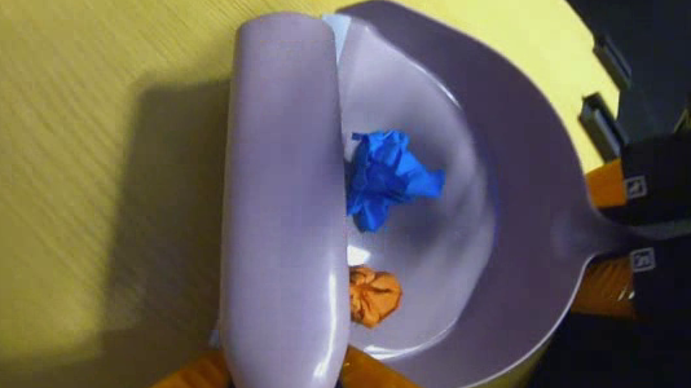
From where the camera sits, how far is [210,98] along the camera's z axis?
174 millimetres

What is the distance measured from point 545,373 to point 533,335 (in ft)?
0.41

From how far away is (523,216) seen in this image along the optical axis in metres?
0.23

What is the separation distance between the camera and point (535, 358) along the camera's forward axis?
0.889 feet

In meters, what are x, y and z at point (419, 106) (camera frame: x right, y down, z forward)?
(0.041, -0.052, 0.213)

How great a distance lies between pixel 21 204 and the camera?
0.12 metres

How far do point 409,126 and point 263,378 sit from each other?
0.512ft

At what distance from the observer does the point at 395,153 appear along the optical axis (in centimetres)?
17.3

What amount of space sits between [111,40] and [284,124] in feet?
0.35

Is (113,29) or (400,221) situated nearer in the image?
(113,29)

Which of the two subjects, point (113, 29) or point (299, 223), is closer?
point (299, 223)

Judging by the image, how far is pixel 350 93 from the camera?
194 mm

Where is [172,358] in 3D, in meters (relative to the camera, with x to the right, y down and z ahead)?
(-0.068, 0.080, 0.149)

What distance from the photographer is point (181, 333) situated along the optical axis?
153mm

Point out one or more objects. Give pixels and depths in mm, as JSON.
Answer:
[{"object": "small lilac broom", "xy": [282, 207], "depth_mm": 112}]

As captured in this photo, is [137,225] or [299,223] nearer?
[299,223]

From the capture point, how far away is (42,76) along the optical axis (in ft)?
0.44

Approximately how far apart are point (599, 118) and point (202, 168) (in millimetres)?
402
